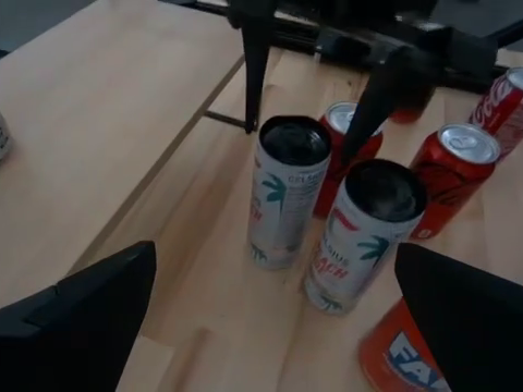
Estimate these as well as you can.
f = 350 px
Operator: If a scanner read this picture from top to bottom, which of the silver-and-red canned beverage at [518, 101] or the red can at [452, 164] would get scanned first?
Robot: the silver-and-red canned beverage
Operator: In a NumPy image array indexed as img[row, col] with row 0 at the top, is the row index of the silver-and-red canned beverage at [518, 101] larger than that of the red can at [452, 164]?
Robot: no
